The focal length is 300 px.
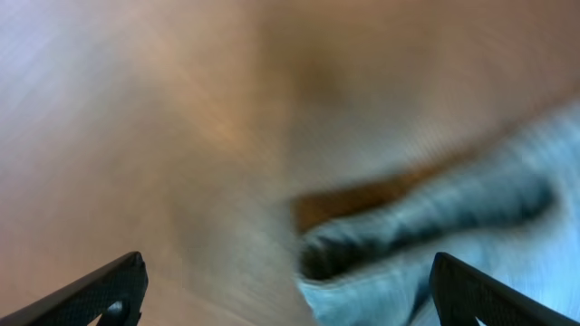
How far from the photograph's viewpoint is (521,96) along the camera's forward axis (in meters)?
0.12

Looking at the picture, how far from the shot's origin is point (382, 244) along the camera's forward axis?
0.531 ft

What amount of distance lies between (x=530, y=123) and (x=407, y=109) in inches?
2.25

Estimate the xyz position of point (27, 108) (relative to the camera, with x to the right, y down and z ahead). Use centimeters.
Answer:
(-9.8, -2.1, 10.9)

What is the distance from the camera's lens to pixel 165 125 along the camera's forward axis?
0.12 metres

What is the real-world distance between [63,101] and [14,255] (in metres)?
0.10

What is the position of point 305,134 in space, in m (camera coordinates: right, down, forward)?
(0.006, -0.012, 0.122)

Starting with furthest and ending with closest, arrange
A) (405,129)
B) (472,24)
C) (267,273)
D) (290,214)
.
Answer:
(267,273), (290,214), (405,129), (472,24)

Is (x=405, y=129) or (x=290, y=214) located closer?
(x=405, y=129)

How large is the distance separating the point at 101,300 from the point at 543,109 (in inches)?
6.74

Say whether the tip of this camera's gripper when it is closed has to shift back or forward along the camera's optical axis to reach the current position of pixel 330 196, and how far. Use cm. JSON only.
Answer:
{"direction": "forward", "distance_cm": 4.5}

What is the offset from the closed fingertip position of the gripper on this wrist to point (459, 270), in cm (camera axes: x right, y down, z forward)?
(4.7, -0.5, -1.5)

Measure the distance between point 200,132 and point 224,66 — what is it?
0.095 ft

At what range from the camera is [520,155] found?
5.27 inches

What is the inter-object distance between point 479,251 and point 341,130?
0.396 feet

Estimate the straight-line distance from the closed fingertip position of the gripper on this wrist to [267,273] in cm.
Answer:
8.0

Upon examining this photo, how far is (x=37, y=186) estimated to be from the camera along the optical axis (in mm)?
128

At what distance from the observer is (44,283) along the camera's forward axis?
6.43 inches

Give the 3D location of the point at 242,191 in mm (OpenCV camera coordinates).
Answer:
(-22, 13, 136)

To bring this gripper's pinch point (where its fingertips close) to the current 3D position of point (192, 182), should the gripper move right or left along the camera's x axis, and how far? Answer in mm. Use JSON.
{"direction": "left", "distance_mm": 43}

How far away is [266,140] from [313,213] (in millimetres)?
46

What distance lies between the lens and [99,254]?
15.3 cm

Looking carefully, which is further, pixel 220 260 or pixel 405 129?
pixel 220 260

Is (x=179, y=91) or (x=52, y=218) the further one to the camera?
(x=52, y=218)

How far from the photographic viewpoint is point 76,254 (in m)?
0.15

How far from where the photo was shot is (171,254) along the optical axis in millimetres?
156

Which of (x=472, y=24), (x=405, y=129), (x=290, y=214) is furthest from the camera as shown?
(x=290, y=214)
